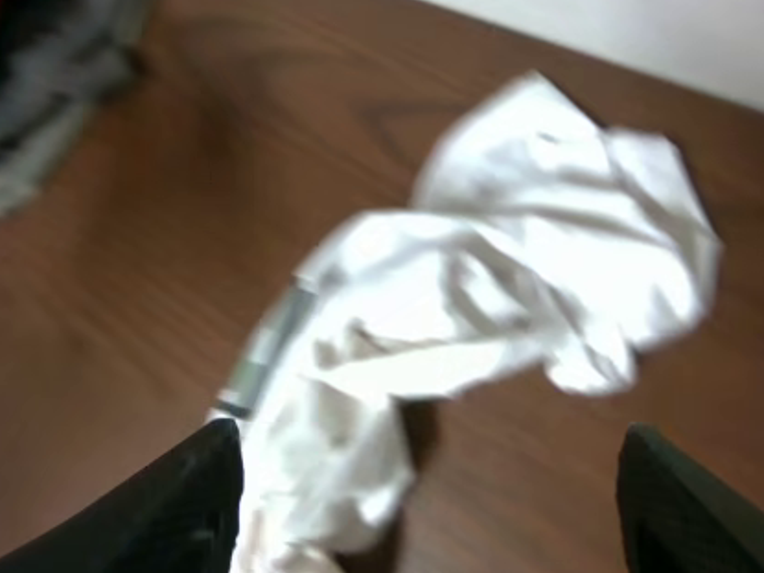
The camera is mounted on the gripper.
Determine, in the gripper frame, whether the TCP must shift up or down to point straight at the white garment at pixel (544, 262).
The gripper should go down.

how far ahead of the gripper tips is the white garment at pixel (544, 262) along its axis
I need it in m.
Still 0.265m.

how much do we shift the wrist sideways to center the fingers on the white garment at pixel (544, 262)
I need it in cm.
From here, 6.9cm to the right.

